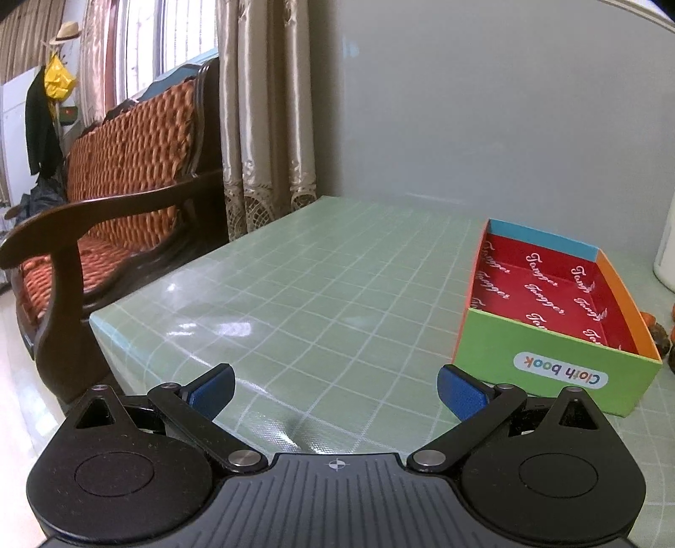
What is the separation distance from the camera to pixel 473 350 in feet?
0.66

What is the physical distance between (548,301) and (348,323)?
230 millimetres

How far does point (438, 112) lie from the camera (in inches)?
20.57

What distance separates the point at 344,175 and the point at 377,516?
715 mm

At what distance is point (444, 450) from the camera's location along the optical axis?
6.2cm

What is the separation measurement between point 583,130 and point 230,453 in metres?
0.66

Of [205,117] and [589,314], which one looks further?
[205,117]

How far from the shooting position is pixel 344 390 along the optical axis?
0.672ft

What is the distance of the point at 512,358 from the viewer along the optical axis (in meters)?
0.19

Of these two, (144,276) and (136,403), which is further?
(144,276)

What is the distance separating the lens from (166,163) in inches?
27.80

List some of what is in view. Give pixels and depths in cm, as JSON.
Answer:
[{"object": "wooden chair", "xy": [118, 177], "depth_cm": 88.2}, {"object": "box", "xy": [557, 375], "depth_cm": 17.4}]

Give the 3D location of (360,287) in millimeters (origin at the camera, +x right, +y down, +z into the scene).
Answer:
(25, -4, 327)

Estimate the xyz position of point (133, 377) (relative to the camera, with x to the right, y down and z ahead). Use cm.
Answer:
(-18.8, 7.9, 23.8)

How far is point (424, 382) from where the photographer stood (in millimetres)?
211

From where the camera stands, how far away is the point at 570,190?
17.64 inches

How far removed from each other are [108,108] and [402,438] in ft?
6.39

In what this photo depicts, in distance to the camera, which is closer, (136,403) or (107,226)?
(136,403)
